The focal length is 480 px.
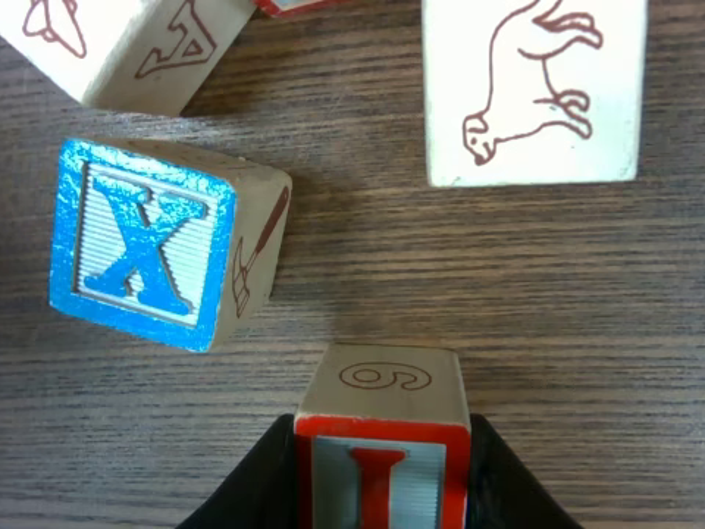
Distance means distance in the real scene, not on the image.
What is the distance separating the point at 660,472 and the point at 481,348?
0.051 meters

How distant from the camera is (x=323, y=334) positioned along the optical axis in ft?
0.359

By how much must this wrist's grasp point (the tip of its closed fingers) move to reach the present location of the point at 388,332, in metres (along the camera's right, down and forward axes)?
(0.002, -0.019, 0.012)

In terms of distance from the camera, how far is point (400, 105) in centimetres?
9.5

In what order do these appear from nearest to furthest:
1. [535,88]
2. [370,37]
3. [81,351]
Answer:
[535,88] → [370,37] → [81,351]

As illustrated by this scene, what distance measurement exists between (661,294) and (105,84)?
10.9 centimetres

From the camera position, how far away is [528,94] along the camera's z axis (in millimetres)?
63

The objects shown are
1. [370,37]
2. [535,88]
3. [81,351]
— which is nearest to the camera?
[535,88]

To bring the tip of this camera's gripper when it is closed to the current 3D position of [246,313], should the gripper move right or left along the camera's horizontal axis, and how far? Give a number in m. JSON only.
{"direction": "left", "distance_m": 0.026}

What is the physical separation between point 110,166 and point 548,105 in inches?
2.59

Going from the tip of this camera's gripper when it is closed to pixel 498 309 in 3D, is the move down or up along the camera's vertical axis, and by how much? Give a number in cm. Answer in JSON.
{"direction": "up", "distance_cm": 2.5}

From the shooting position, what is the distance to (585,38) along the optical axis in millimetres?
61

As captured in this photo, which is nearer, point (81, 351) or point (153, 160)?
point (153, 160)

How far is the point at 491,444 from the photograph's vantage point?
77mm

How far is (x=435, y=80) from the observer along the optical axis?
0.065m

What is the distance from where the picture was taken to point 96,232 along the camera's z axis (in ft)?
0.260

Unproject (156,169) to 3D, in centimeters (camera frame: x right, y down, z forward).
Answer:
(-3.0, -1.5, 7.5)

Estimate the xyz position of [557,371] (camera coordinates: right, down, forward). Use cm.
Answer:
(4.5, 2.4, 10.2)

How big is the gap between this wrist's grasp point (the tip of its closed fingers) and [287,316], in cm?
3.4

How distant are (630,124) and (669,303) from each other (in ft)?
0.169

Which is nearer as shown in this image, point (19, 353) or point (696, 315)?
point (696, 315)

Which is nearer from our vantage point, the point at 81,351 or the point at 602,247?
the point at 602,247

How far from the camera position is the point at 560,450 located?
0.350ft

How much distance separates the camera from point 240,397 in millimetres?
117

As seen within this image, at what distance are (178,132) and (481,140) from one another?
0.068m

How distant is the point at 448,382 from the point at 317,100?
0.062 meters

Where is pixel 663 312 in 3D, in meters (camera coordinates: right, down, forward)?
(0.065, 0.010, 0.096)
